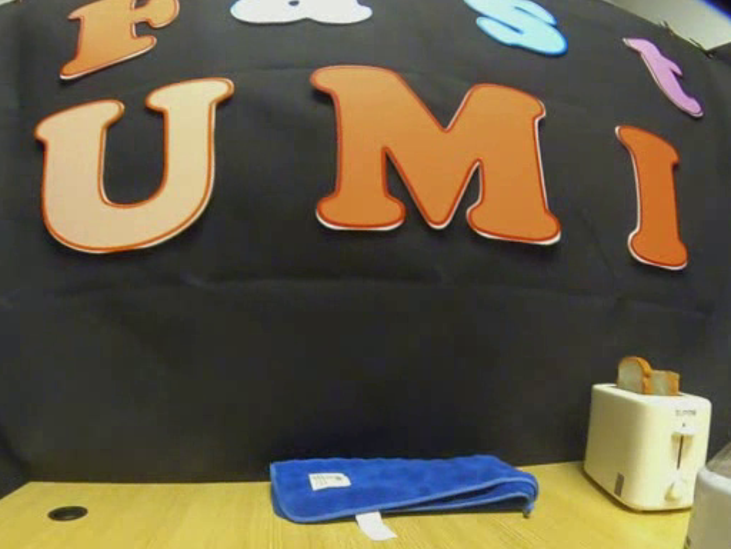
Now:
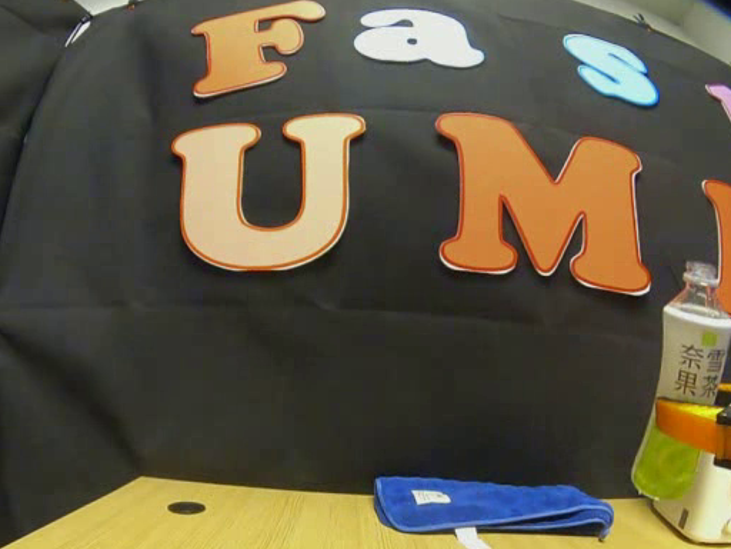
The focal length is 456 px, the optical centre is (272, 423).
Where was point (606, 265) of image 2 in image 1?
[508, 214]
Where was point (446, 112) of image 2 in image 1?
[323, 66]
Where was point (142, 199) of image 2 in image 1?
[7, 190]
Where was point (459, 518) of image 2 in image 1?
[360, 502]
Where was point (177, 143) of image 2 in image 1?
[40, 128]
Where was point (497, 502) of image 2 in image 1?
[404, 481]
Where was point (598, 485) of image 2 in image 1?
[520, 451]
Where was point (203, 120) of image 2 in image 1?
[68, 102]
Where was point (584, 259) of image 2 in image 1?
[482, 209]
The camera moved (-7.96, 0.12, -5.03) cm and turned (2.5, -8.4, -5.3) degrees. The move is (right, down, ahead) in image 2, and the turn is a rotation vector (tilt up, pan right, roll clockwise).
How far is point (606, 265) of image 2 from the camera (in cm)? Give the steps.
In image 1: (508, 214)
Lens distortion: too large to triangulate
Estimated depth ≈ 53.0 cm
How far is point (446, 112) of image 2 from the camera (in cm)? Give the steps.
In image 1: (323, 66)
Lens distortion: too large to triangulate
Estimated depth ≈ 54.4 cm
